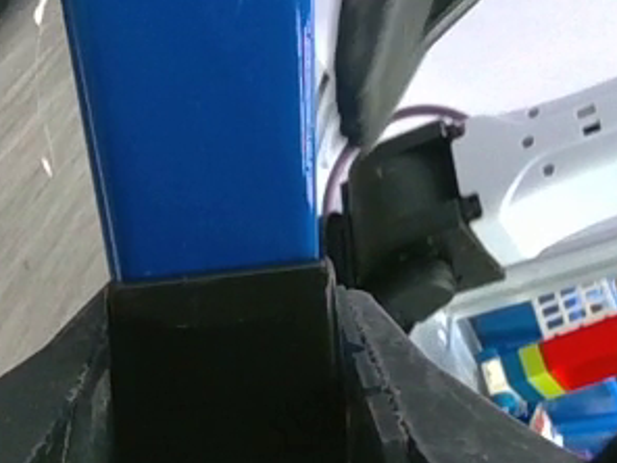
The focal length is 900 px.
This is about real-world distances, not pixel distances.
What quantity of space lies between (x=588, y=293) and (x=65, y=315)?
2.012ft

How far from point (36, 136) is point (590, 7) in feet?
1.614

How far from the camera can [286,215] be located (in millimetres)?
108

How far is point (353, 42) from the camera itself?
0.371 feet

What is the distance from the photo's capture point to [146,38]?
0.311 feet

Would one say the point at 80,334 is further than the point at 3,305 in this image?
No

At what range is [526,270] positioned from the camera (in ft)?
2.467

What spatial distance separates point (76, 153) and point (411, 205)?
167 millimetres

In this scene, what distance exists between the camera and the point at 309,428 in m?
0.113

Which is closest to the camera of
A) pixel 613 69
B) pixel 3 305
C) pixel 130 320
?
pixel 130 320

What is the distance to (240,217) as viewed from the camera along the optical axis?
0.350 ft

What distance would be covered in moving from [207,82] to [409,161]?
37.6 cm

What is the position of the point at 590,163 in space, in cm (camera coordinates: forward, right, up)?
(42.1, 12.9, 3.2)

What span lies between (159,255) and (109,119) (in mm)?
17

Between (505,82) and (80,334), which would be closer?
(80,334)

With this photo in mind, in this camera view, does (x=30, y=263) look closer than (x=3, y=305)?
No

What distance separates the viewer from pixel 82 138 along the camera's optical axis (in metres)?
0.430

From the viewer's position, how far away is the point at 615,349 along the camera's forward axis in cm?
86.1

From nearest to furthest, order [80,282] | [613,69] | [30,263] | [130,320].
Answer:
[130,320]
[30,263]
[80,282]
[613,69]

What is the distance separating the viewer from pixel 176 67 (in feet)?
0.319

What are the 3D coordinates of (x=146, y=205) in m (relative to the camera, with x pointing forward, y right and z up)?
(0.103, -0.019, 0.003)

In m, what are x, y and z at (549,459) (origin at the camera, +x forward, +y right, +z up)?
(0.077, 0.020, -0.019)
